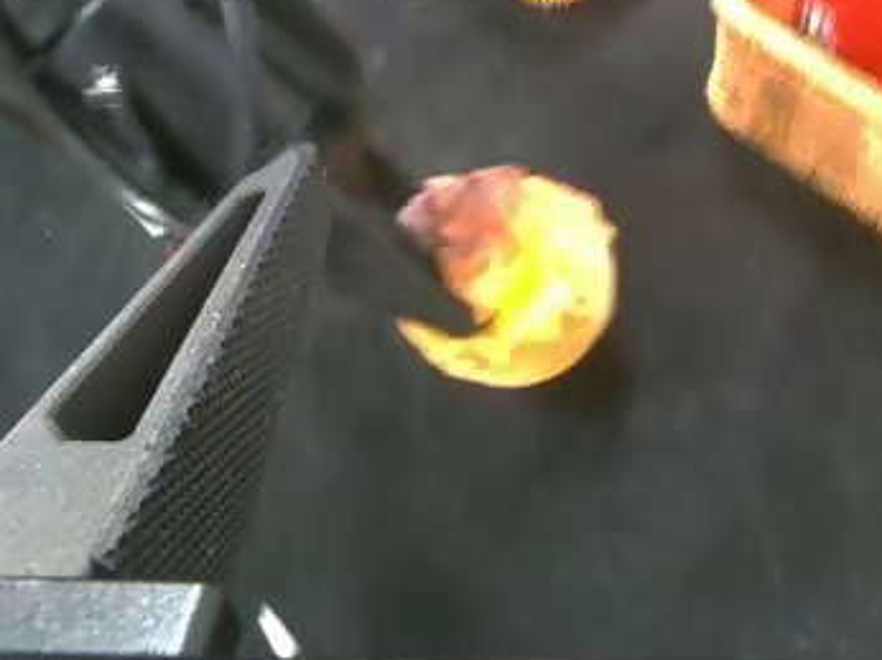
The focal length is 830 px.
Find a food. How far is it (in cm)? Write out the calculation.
Pixel: (516, 233)
Edge pixels: (508, 166), (508, 386)
Apparent size = 386 - 166 = 220 px
Actual size ~ 7.3 cm
Distance from the camera = focal length * actual size / apparent size = 830 * 7.3 / 220 = 27.5 cm
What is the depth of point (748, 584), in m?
0.280
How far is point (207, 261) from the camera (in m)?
0.102
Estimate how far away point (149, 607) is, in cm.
6.3
